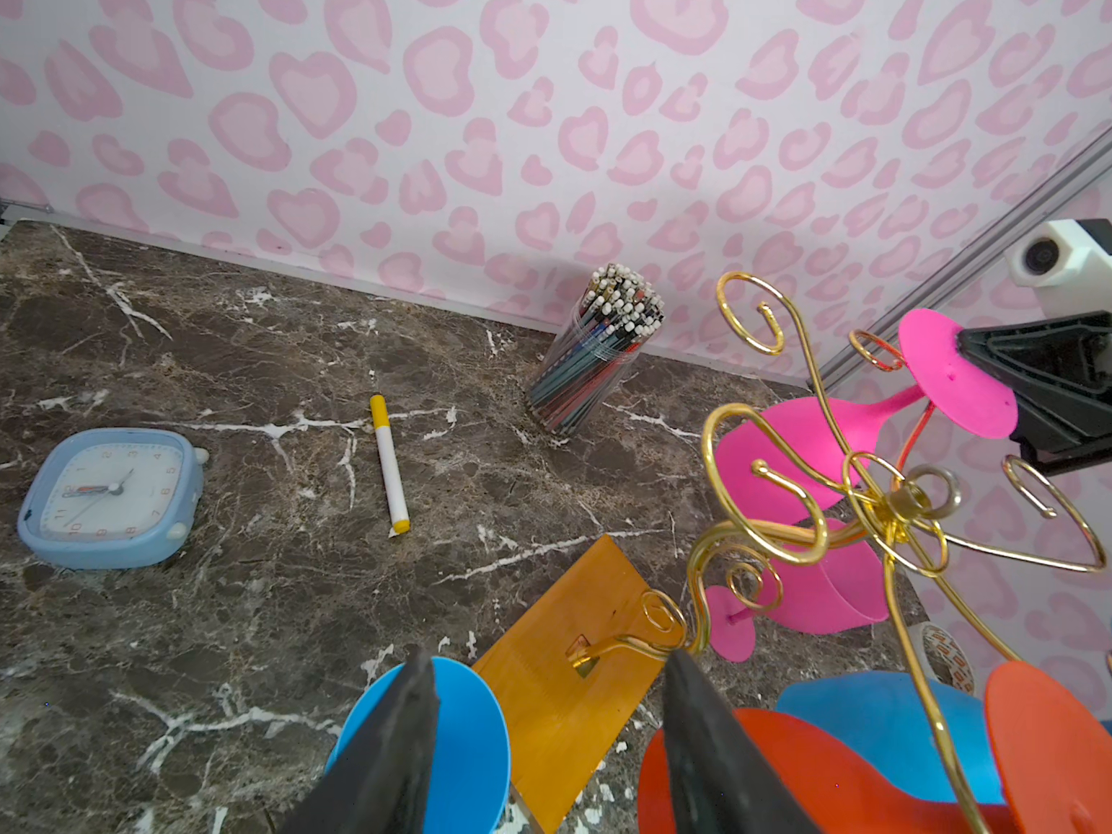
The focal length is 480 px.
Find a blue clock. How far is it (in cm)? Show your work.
Location: (112, 497)
Edges: (108, 569), (113, 428)
Span in the image = √((113 - 108)² + (569 - 428)²) = 141 px
Real span ≈ 9.7 cm
Depth = focal length × real span / span in the image = 480 × 9.7 / 141 = 33.0 cm
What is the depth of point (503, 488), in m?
0.520
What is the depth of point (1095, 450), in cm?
26.6
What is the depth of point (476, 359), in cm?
60.7
